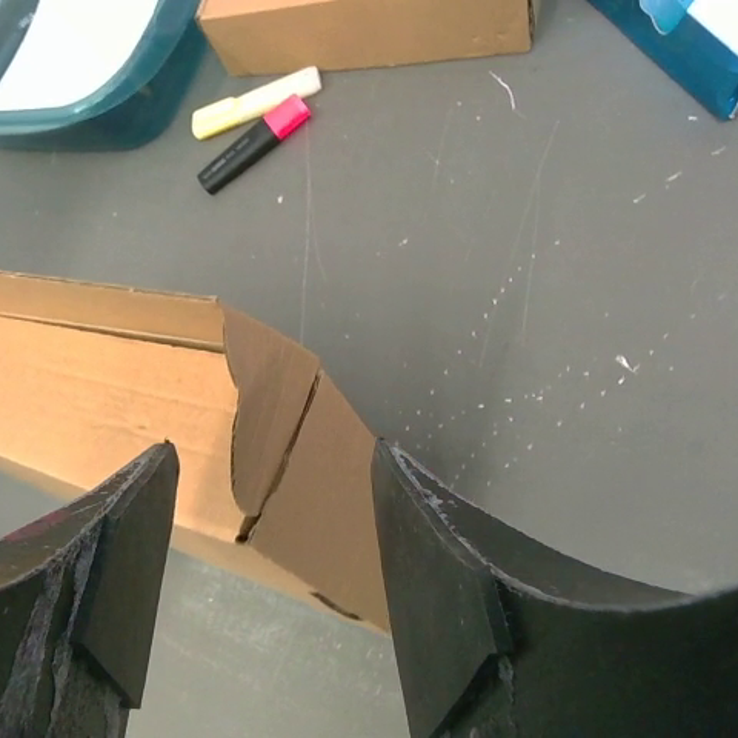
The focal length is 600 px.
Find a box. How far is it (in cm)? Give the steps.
Position in the image: (260, 37)
Opposite edges: (208, 37), (531, 37)
Size in pixels = 531 - 208 = 323 px
True size ≈ 25.7 cm
Depth = focal length * true size / size in pixels = 600 * 25.7 / 323 = 47.7 cm
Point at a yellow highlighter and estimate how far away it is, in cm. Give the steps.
Position in the image: (225, 114)
Opposite edges: (192, 127), (319, 76)
Size in pixels = sqrt((319 - 192)^2 + (127 - 76)^2) = 137 px
True size ≈ 11.7 cm
Depth = focal length * true size / size in pixels = 600 * 11.7 / 137 = 51.2 cm
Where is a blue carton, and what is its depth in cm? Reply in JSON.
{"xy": [717, 46], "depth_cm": 33.6}
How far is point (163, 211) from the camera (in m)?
0.52
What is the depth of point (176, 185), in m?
0.53
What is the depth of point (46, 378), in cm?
24.7
